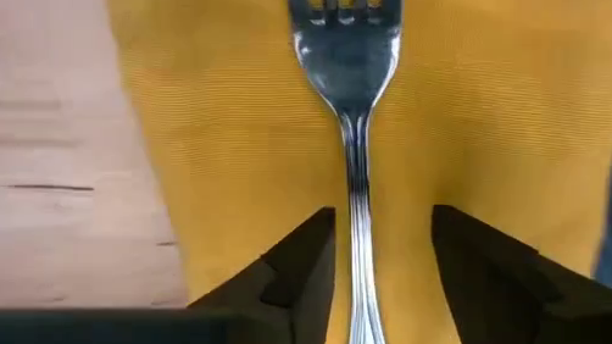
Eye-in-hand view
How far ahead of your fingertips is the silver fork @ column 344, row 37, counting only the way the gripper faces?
The silver fork @ column 344, row 37 is 6 mm ahead.
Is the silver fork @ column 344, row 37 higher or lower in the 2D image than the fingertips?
In the 2D image, the silver fork @ column 344, row 37 appears higher than the fingertips.
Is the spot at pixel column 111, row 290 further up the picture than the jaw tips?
No.
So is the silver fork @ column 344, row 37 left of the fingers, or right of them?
Going by the photo, left.
